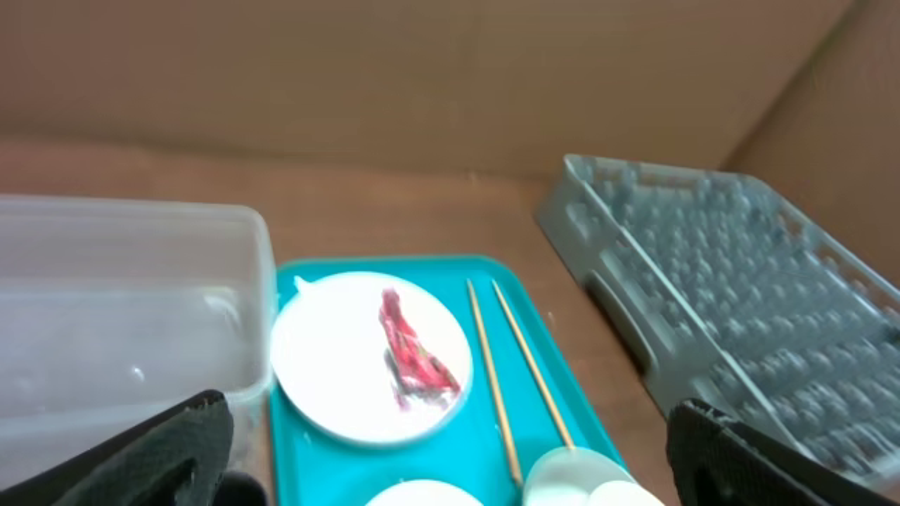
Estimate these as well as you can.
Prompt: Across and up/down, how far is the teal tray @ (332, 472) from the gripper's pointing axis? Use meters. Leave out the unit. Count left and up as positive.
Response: (+0.093, -0.239)

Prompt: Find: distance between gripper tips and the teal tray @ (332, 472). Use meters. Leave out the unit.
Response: 0.310

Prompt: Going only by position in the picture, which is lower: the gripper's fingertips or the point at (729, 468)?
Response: the point at (729, 468)

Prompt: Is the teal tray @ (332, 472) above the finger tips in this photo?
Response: no

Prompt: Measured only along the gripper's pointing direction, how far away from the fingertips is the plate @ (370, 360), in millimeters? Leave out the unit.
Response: 275

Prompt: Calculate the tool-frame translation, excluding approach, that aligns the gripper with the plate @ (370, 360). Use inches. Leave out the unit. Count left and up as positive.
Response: (+3.0, -8.3)

